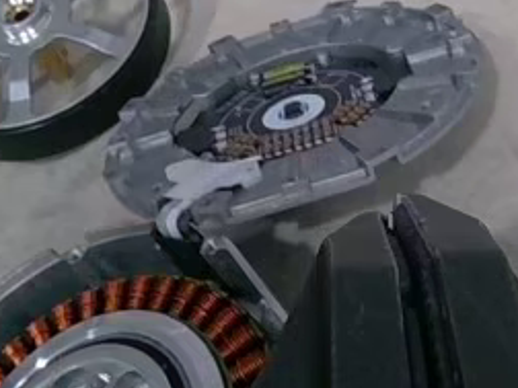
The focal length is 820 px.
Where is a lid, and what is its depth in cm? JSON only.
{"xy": [301, 107], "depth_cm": 18.7}
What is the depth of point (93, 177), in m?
0.22
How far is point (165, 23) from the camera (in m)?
0.25
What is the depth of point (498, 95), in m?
0.18
